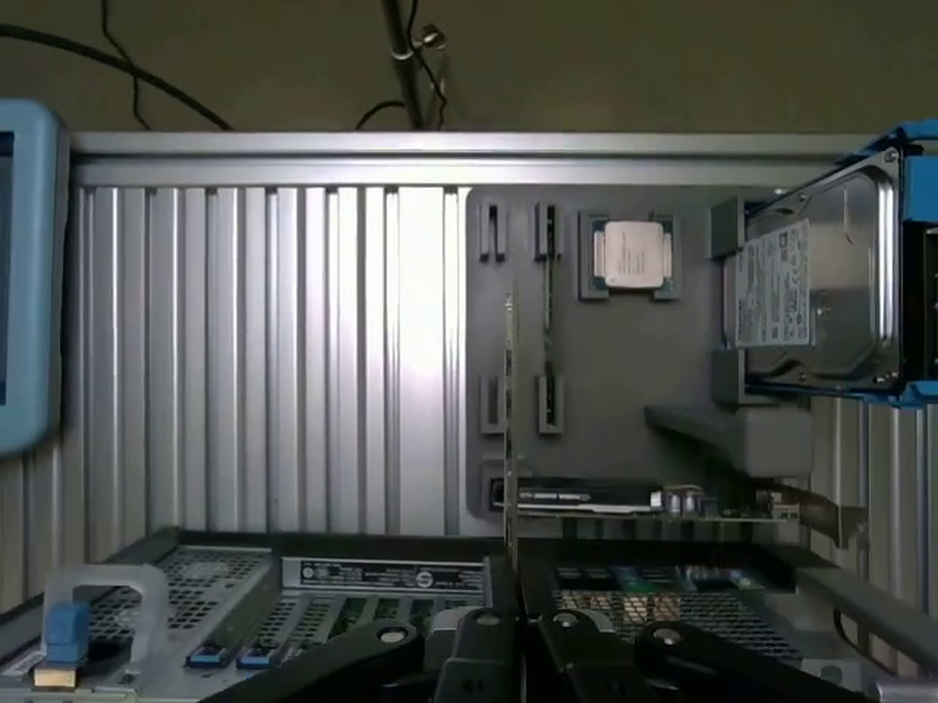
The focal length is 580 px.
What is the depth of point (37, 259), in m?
0.35
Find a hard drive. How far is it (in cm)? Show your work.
Position in the image: (828, 281)
Edges: (830, 175), (830, 391)
Size in pixels = 391 − 175 = 216 px
Actual size ≈ 10.2 cm
Distance = focal length × actual size ÷ size in pixels = 580 × 10.2 ÷ 216 = 27.4 cm
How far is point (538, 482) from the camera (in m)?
0.32
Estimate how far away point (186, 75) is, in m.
1.23
